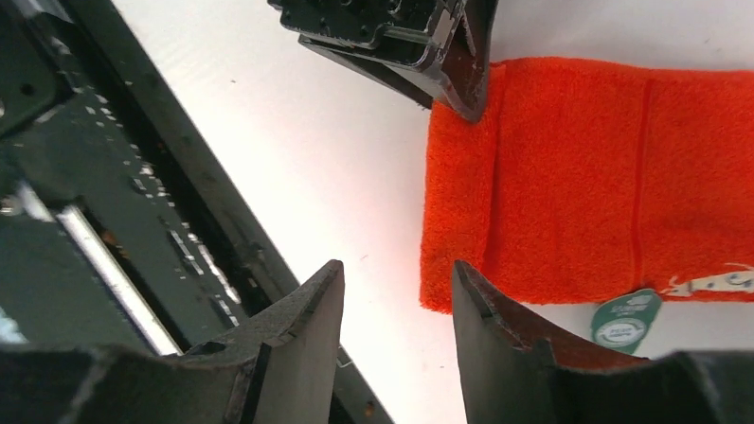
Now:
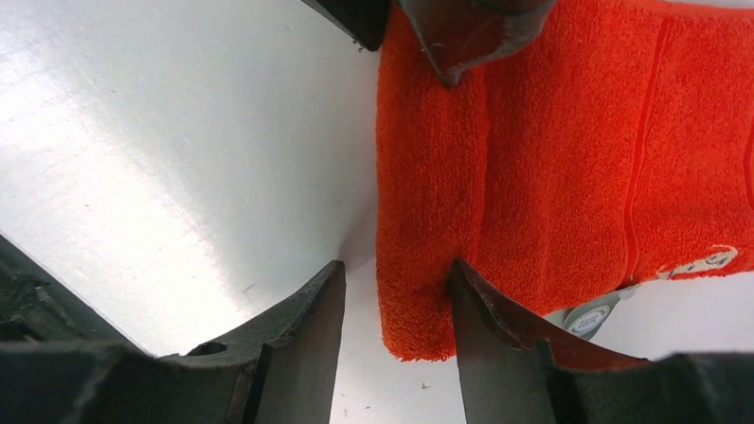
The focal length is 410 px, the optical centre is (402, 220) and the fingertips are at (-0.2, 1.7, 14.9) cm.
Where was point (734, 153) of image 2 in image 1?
[753, 187]
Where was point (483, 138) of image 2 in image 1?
[491, 154]
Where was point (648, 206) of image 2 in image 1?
[656, 224]
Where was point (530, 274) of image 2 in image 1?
[541, 261]
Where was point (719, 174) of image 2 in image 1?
[736, 204]
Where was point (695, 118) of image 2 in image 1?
[697, 154]
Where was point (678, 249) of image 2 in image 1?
[686, 261]
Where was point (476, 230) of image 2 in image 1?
[486, 219]
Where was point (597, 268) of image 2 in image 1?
[603, 267]
